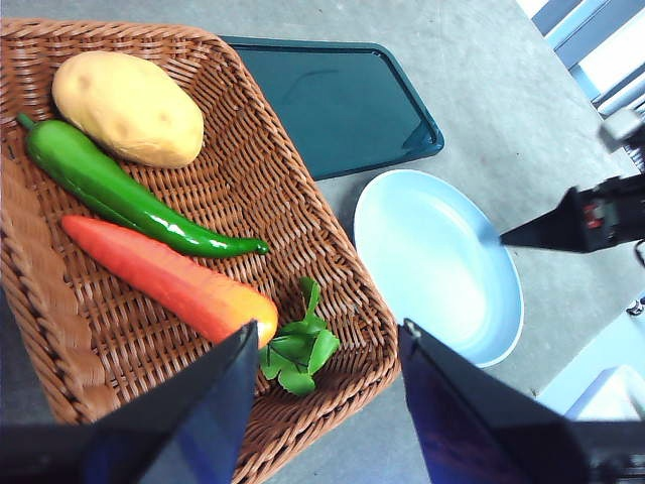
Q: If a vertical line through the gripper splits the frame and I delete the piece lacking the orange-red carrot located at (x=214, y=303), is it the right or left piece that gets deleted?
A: right
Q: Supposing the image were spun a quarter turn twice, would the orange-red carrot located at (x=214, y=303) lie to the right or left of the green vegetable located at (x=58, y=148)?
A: left
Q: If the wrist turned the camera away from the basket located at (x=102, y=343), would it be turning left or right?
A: right
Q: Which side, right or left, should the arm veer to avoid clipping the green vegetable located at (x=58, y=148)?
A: right
